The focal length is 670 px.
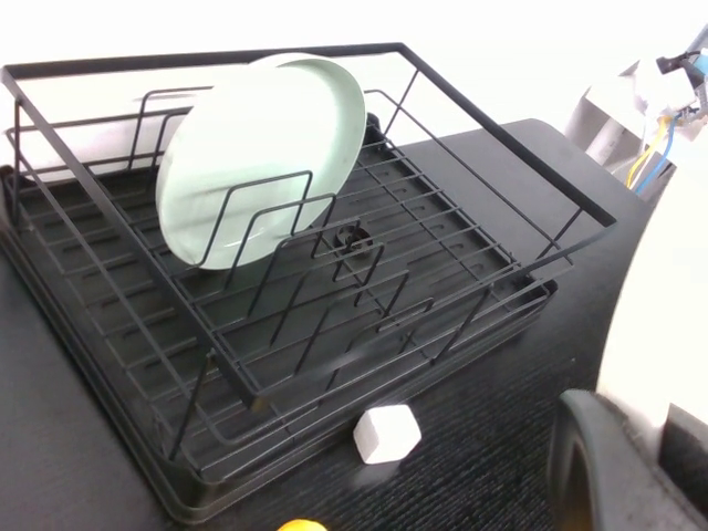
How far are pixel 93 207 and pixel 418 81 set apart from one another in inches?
18.74

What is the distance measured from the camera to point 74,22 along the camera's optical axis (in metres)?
0.483

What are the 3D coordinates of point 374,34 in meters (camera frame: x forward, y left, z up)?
(0.719, -0.026, 0.257)

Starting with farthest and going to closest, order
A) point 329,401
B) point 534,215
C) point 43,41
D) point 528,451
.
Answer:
point 534,215 > point 528,451 > point 43,41 > point 329,401

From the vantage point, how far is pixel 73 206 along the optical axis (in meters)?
0.579

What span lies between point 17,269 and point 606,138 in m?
1.228

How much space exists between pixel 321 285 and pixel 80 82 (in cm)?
26.4

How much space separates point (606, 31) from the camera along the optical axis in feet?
3.625

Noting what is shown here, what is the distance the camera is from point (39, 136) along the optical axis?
0.546 m

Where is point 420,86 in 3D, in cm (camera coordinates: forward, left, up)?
(90.0, -9.6, 25.2)

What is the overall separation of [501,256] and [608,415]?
66.8cm

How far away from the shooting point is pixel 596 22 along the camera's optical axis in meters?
1.056

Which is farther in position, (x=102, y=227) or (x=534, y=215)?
(x=534, y=215)

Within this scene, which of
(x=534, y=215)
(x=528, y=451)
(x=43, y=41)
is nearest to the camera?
(x=43, y=41)

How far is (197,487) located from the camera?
416 mm

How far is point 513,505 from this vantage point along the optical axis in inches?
20.89

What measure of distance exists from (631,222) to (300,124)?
0.627 meters

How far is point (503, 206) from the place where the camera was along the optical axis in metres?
0.893

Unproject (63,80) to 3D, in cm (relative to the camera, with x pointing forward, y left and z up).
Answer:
(51.9, 22.0, 15.0)

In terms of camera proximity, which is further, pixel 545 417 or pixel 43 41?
pixel 545 417

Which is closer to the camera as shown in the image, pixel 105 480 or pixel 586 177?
pixel 105 480

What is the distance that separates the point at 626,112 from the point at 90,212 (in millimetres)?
1073

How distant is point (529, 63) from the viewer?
1.005m
